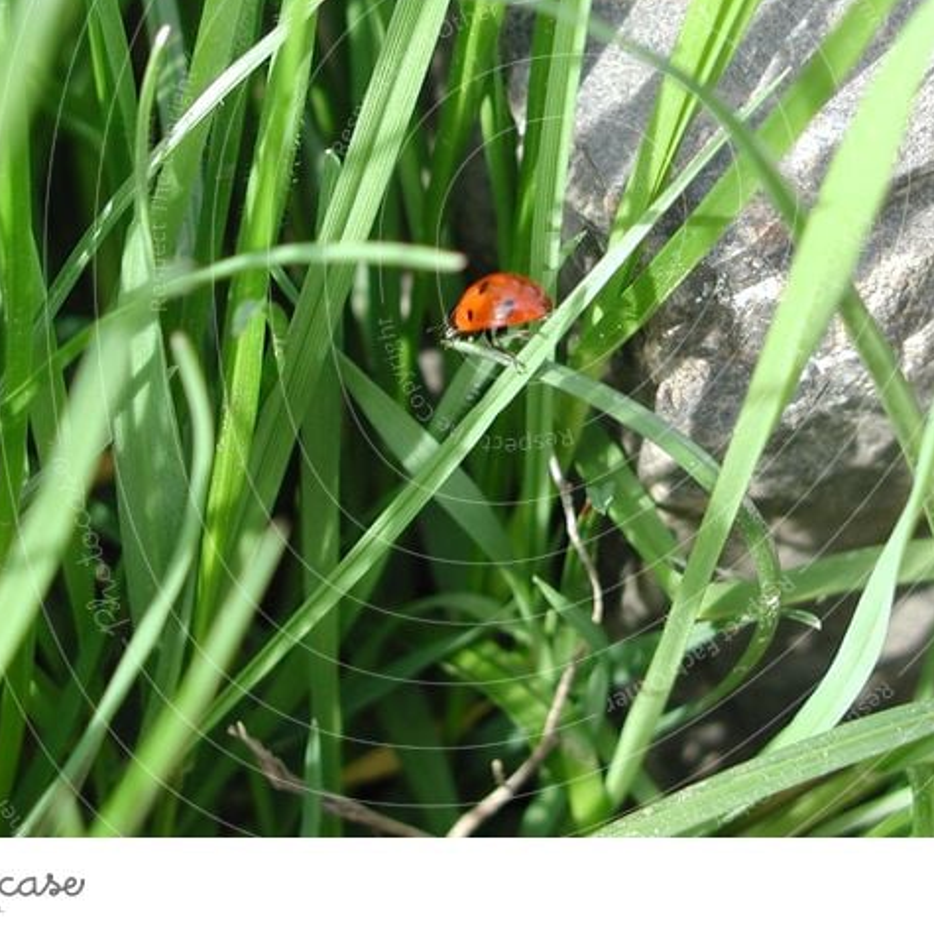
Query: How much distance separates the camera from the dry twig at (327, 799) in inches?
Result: About 5.8 inches.
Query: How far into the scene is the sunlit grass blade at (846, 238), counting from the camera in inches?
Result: About 4.8 inches.
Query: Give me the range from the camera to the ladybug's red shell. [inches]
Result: About 5.6 inches.
